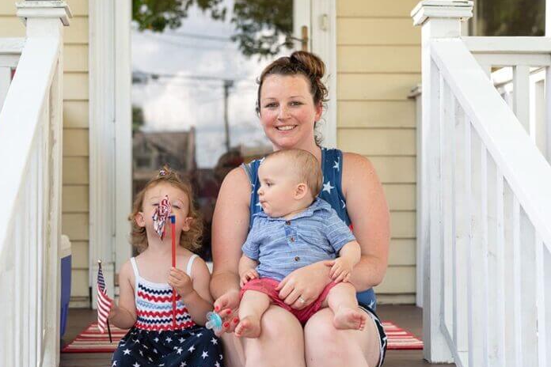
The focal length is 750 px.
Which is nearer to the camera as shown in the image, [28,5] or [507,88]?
[28,5]

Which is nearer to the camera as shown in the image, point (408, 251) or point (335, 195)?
point (335, 195)

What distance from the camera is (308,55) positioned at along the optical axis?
2343 millimetres

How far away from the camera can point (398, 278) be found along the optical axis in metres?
4.07

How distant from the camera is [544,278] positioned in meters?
1.72

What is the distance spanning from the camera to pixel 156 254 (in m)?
2.31

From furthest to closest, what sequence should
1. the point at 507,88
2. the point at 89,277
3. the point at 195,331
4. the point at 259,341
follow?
the point at 89,277, the point at 507,88, the point at 195,331, the point at 259,341

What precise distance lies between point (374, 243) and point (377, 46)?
2.09 metres

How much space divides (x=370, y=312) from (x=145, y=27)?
10.3 feet

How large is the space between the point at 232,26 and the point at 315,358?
335 centimetres

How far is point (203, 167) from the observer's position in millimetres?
4659

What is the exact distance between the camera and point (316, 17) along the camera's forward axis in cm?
404

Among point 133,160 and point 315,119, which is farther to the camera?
point 133,160

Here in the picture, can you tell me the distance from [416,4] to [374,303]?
2.25m

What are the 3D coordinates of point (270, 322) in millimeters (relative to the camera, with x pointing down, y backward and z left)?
(339, -1829, 13)

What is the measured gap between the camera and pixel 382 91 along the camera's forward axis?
13.3 feet

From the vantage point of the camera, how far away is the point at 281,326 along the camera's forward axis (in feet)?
6.00

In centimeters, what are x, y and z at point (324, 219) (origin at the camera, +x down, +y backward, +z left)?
(10, -208, -14)

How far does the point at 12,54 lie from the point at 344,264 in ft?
4.19

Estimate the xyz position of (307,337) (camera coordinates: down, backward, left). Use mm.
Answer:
(378, -1845, -79)

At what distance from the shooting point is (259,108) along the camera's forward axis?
7.69ft

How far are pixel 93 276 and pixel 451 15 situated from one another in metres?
2.32

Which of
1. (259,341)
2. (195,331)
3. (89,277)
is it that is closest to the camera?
(259,341)
